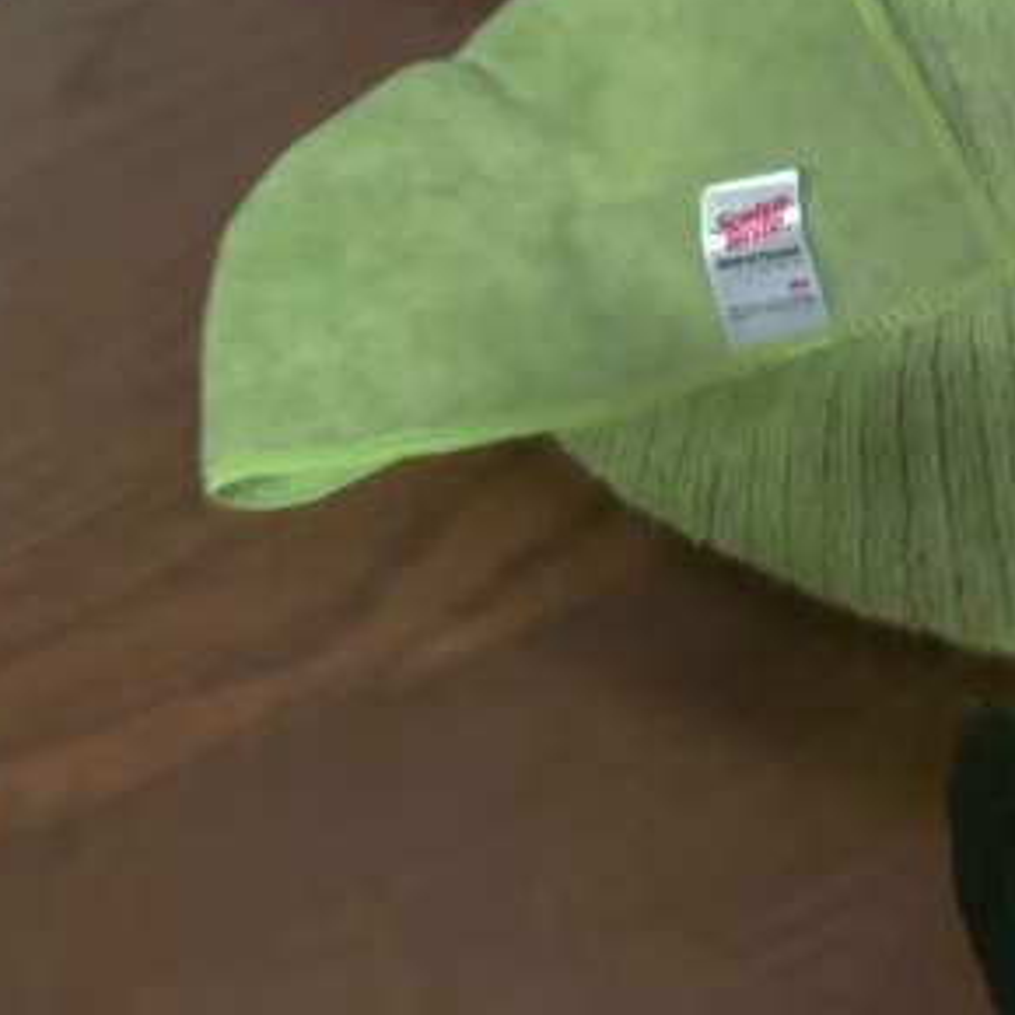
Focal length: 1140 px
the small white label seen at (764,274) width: 21 millimetres
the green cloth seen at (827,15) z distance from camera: 268 millimetres
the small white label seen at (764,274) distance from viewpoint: 237 millimetres
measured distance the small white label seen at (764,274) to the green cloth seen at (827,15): 76 millimetres
